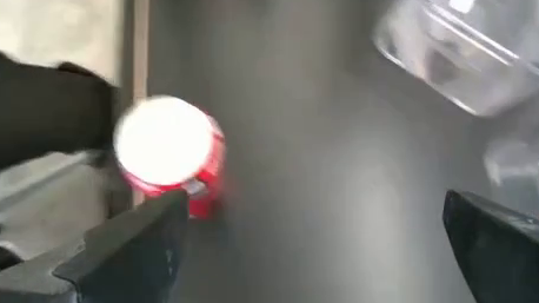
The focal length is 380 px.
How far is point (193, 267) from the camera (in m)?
0.33
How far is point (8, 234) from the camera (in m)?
1.03
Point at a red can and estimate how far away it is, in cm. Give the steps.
Position in the image: (168, 133)
Edges: (117, 126), (221, 174)
Apparent size = sqrt((221 - 117)^2 + (174 - 126)^2) = 115 px
True size ≈ 6.9 cm
Depth = focal length * true size / apparent size = 380 * 6.9 / 115 = 22.8 cm
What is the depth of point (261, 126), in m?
0.37
